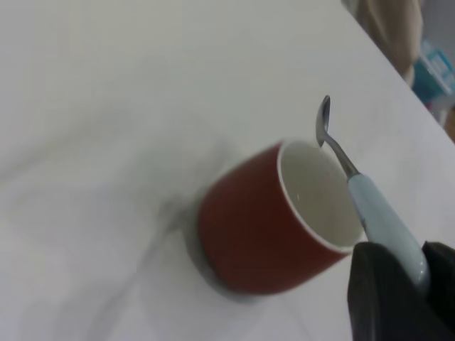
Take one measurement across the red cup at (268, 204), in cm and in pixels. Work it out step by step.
Physical span ≈ 8.5 cm
Opposite edges: (244, 162), (310, 278)
Apparent span = √((310 - 244)² + (278 - 162)²) = 133 px
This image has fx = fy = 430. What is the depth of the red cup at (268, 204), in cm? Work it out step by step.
Depth = focal length · physical span / apparent span = 430 · 8.5 / 133 = 27.5 cm
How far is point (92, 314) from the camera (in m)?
0.241
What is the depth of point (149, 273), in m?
0.274
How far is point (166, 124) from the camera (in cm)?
34.2
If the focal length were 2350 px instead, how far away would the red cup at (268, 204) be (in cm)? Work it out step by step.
Depth = focal length · physical span / apparent span = 2350 · 8.5 / 133 = 150.2 cm
